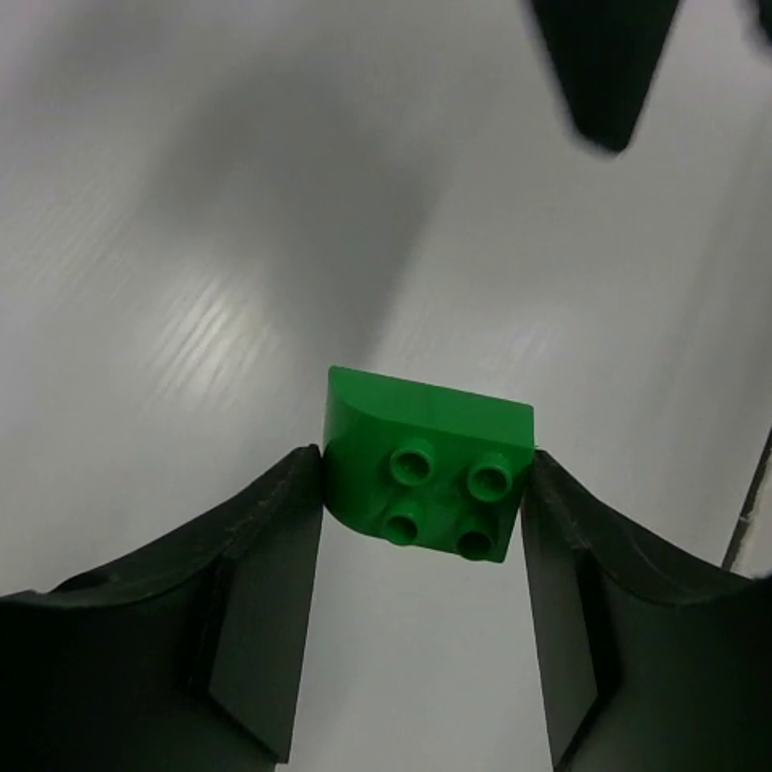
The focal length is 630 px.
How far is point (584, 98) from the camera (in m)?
0.146
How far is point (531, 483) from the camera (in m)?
0.127
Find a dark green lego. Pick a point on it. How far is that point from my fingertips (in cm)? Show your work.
Where the fingertips would meet: pixel (421, 465), depth ≈ 14.9 cm
Dark green lego: pixel (428, 462), depth ≈ 12.7 cm
Forward = object depth - fingertip depth = 12.7 - 14.9 = -2.2 cm
Right of the fingertips ≈ 0.2 cm
Down from the fingertips ≈ -0.3 cm
Straight-line distance = √(forward² + right² + down²) = √((-2.2)² + 0.2² + (-0.3)²) = 2.2 cm
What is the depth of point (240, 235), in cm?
27.7
